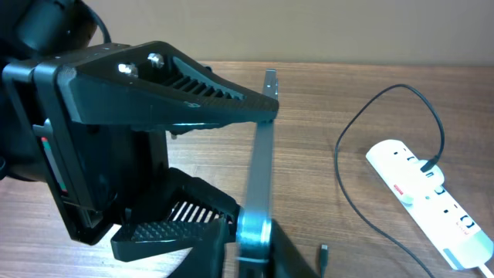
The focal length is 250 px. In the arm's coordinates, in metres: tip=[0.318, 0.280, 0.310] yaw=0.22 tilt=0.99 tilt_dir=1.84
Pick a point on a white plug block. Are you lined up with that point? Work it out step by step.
White plug block: at (464, 244)
Where the gripper would land if lowered straight down: (244, 230)
Gap right in the picture ≈ 0.279 m
Gap up in the picture ≈ 0.039 m, after correcting for the viewing angle (in raw pixels, the point is below the landing spot)
Picture right, in the arm's axes = (cos(yaw), sin(yaw)) = (cos(0.22), sin(0.22)) = (0.976, 0.218)
Picture up, in the arm's axes = (-sin(yaw), cos(yaw)) = (-0.218, 0.976)
Move = gap right · picture right + gap up · picture up = 0.279 · (0.976, 0.218) + 0.039 · (-0.218, 0.976) = (0.264, 0.099) m
Target = tip + move = (0.318, 0.280) + (0.264, 0.099) = (0.582, 0.379) m
Distance to move = √(0.264² + 0.099²) = 0.282 m
Lined up (within 0.02 m)? 0.282 ≥ 0.02, so no
